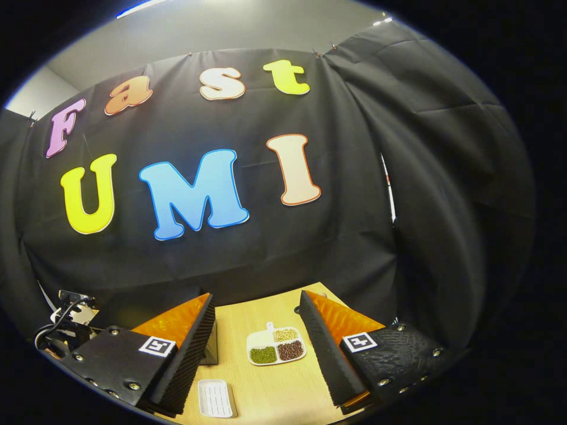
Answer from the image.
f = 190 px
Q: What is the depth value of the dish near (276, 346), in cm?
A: 38.4 cm from the camera.
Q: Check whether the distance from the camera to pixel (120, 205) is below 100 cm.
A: Yes
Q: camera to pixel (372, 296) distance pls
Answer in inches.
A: Close to 28.4 in.
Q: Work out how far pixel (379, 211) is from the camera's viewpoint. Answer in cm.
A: 72.9 cm.
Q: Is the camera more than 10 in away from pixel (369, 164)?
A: Yes
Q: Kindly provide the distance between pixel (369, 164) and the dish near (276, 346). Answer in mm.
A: My estimate is 802 mm.
